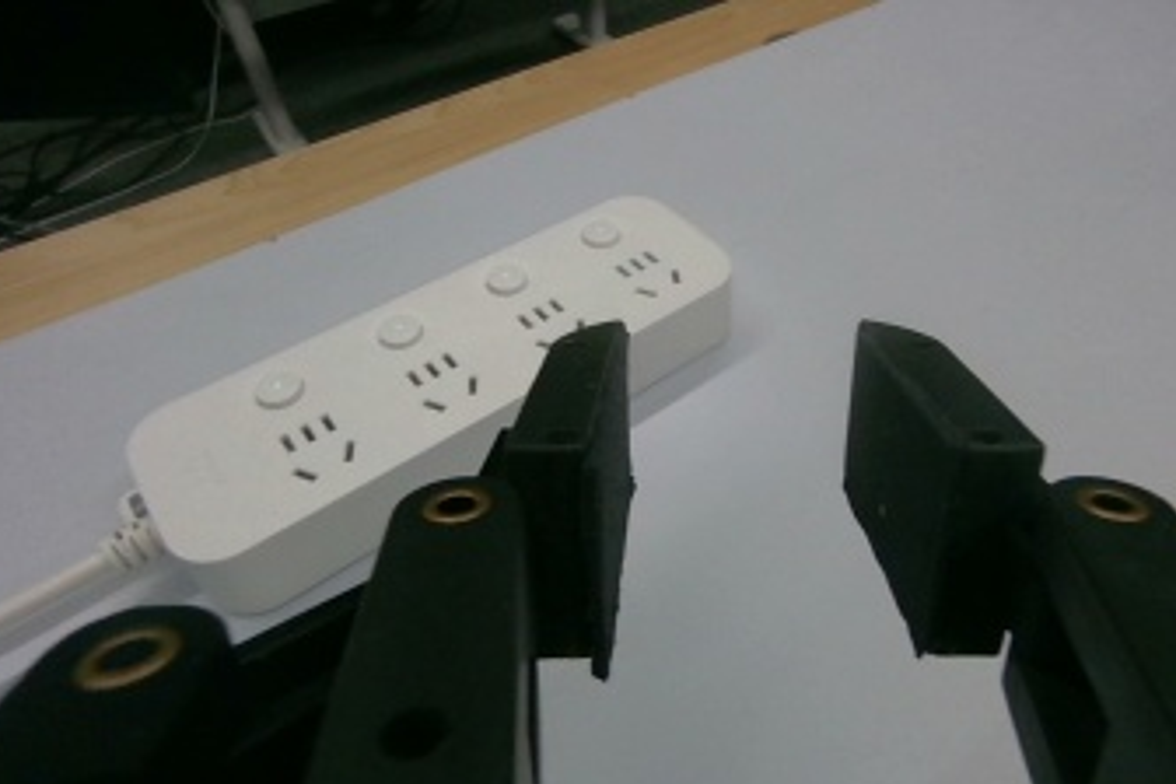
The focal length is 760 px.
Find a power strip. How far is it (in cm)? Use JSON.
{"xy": [278, 460], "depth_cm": 22.3}
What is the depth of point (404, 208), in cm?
35.4
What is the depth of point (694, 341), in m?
0.287
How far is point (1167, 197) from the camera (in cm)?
37.6
